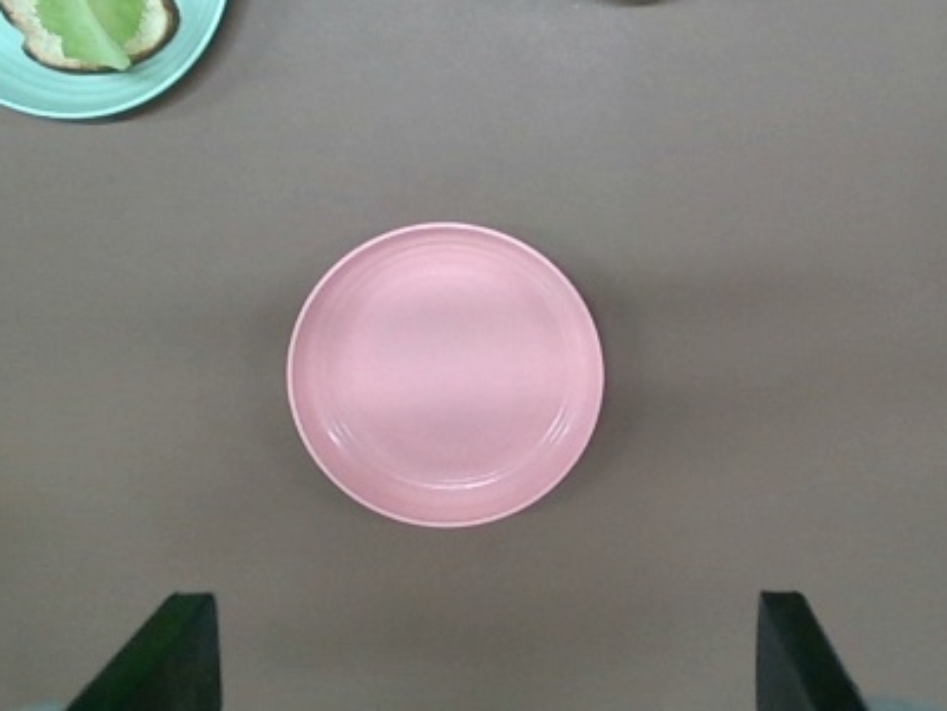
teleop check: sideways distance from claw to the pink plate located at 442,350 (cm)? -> Left by 5.8 cm
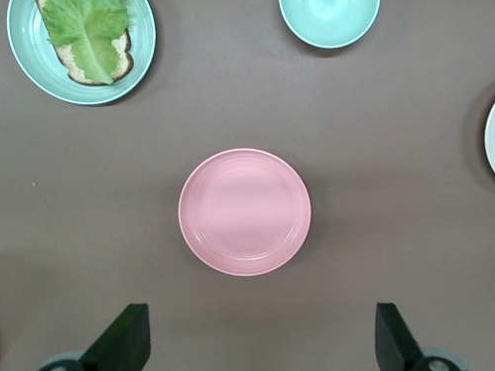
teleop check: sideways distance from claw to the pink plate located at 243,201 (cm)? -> Left by 5.9 cm
